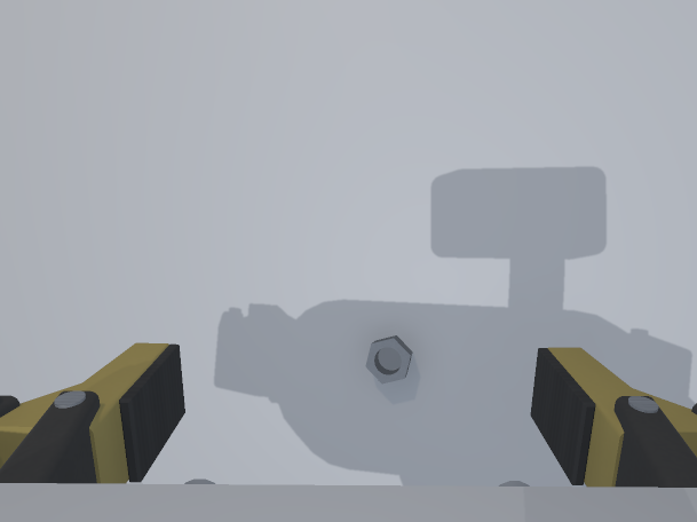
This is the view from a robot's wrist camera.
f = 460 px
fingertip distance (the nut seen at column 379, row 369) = 39 millimetres.
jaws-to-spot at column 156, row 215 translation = Left: 75 millimetres, up: 27 millimetres, forward: 71 millimetres.
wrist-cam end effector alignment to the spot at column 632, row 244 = Right: 81 millimetres, up: 24 millimetres.
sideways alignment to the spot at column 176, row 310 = Left: 66 millimetres.
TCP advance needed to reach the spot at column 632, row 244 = 35 millimetres.
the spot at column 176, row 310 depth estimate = 168 millimetres.
